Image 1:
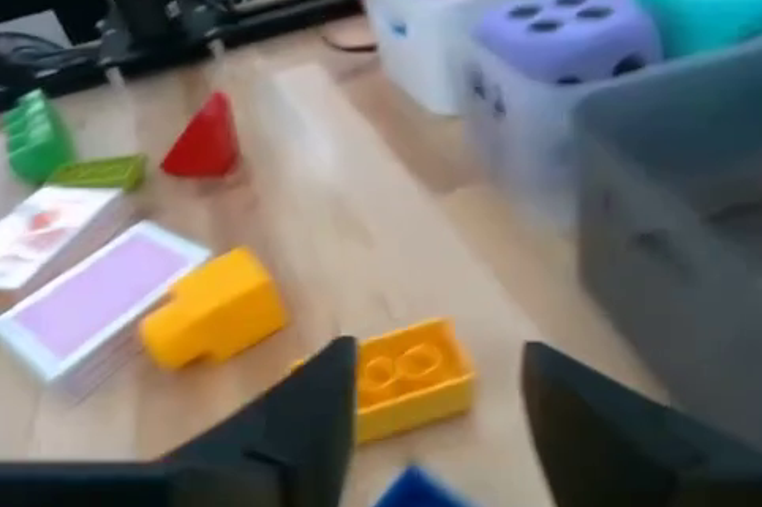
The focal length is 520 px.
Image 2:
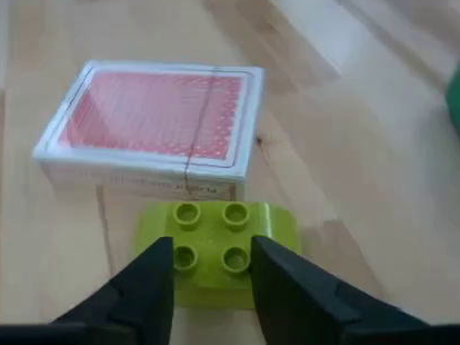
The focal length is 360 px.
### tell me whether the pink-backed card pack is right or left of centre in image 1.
left

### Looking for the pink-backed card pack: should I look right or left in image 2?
left

